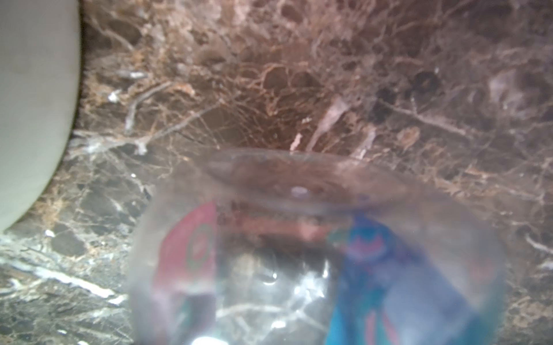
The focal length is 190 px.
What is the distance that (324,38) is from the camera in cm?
7.0

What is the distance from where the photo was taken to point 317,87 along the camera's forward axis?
7.4cm

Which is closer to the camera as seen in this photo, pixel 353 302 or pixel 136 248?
pixel 353 302

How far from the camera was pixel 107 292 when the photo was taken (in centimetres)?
9.9

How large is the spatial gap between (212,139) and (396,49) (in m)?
0.076

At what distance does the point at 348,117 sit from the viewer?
0.251 ft

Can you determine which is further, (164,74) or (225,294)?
(225,294)

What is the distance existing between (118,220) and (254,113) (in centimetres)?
7.8

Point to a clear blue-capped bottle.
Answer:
(314, 254)

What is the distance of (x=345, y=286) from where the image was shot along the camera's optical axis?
92 millimetres

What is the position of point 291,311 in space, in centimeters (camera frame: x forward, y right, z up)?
(10.0, 0.9, -6.4)

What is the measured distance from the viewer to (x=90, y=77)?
0.074 m

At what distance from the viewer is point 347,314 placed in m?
0.072

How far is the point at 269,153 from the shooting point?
8.0cm

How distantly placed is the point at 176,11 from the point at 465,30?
10.2 cm

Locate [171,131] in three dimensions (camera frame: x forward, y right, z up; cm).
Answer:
(7.9, -4.2, 1.8)

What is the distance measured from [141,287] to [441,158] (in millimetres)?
150
